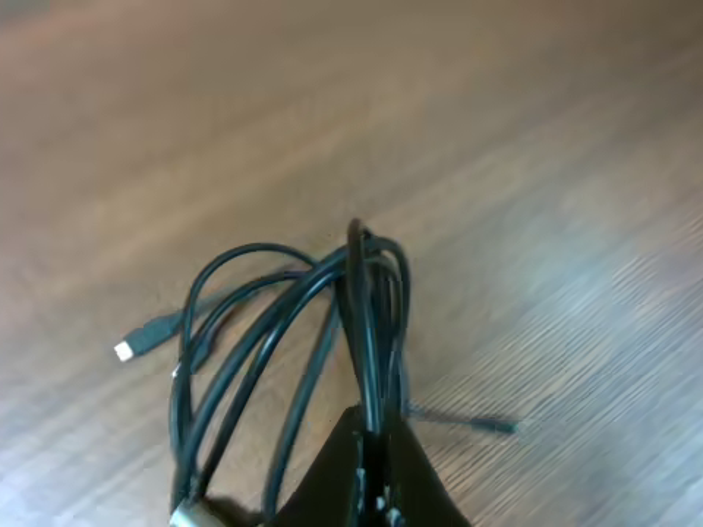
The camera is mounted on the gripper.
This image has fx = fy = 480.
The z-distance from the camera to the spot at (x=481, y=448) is 25.9 centimetres.
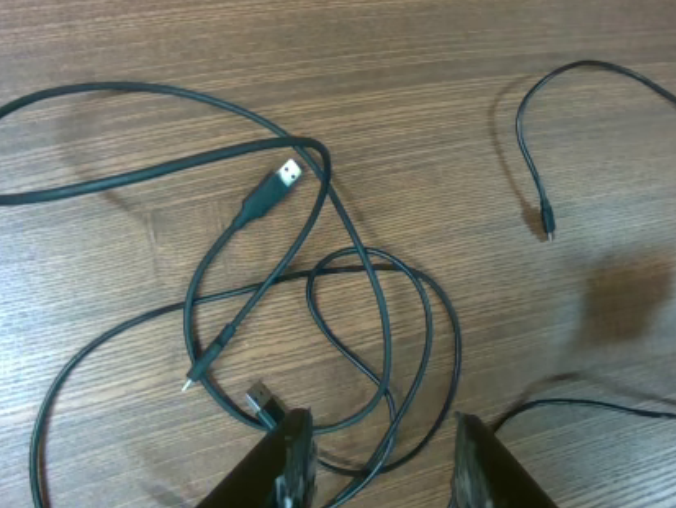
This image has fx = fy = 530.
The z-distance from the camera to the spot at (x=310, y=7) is 32.7 centimetres.
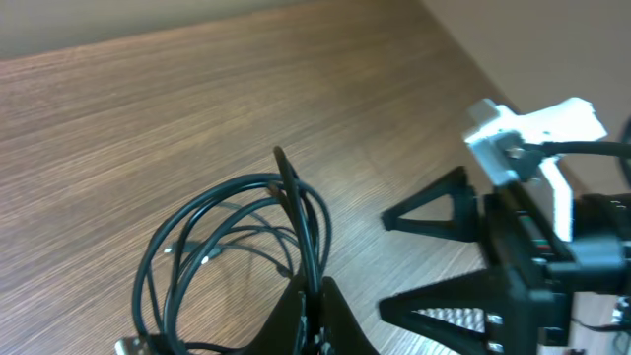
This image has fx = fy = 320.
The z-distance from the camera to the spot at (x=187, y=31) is 45.7 centimetres.
